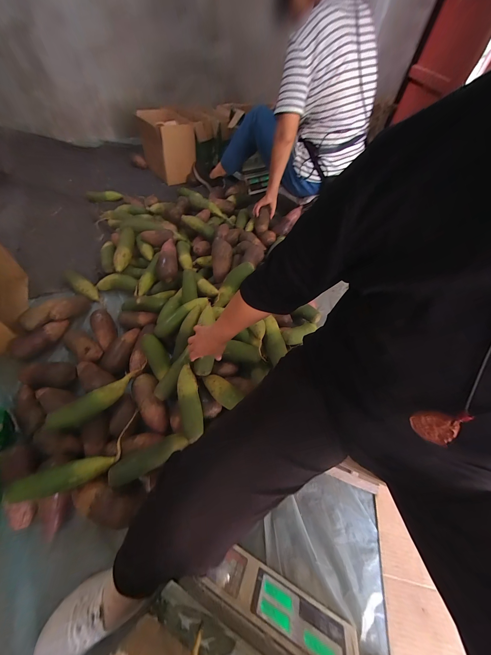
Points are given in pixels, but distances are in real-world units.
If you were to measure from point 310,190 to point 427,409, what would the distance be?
1.144 metres

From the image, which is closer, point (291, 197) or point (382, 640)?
point (382, 640)

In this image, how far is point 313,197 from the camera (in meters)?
1.134

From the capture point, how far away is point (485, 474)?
0.271m

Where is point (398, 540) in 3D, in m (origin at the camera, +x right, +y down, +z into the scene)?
(0.354, 0.494, 0.545)

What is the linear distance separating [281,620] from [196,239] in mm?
1157

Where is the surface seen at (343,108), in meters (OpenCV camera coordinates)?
(0.370, -0.821, 0.885)

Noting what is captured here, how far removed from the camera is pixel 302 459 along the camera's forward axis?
32.2cm

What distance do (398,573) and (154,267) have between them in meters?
1.107

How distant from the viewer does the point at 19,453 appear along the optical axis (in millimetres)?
575

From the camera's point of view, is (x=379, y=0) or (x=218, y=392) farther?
(x=379, y=0)

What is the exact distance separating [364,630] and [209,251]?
1135mm

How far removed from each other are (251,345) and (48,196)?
144.7cm

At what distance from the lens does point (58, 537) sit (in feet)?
1.676

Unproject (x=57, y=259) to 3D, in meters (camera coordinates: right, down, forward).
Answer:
(-0.981, -0.354, 1.225)

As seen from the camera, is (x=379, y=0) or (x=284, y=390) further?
(x=379, y=0)

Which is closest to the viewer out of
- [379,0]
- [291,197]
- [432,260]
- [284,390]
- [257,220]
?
[432,260]

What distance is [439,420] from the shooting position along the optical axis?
226 mm

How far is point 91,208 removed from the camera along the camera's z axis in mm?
1297

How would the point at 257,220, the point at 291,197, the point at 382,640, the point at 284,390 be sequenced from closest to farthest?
the point at 284,390, the point at 382,640, the point at 257,220, the point at 291,197

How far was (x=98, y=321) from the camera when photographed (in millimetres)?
777

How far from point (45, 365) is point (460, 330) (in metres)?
0.876

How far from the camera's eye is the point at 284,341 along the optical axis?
2.407 ft
